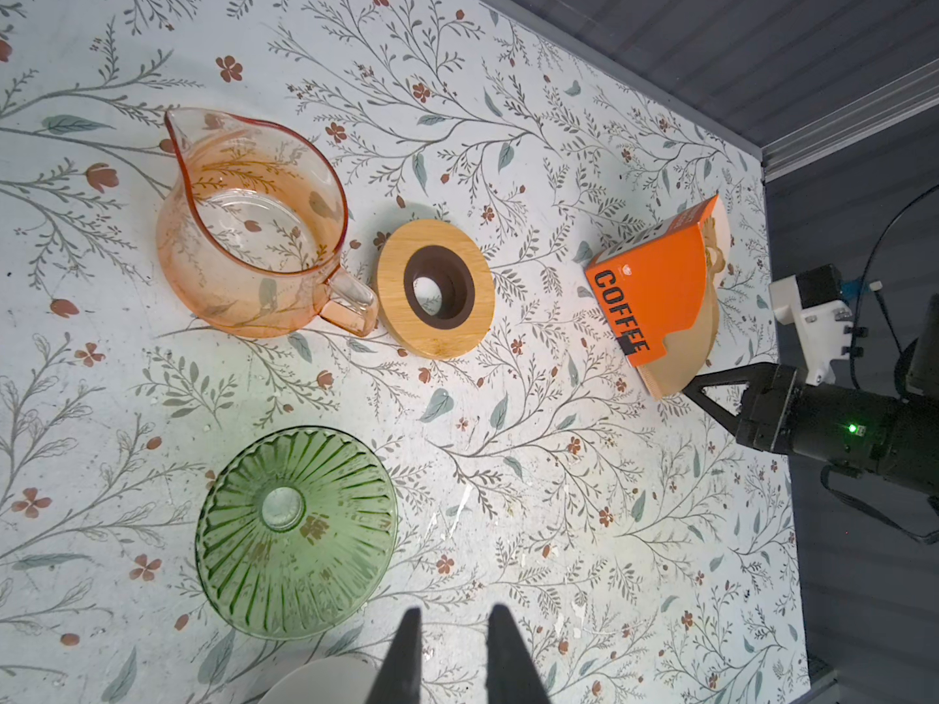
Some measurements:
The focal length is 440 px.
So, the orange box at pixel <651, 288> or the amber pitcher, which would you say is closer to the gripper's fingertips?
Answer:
The amber pitcher.
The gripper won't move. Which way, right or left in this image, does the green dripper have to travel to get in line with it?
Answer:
Right.
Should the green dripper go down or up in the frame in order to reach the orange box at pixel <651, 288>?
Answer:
Up.
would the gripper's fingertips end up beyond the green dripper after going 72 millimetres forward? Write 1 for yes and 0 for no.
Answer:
0
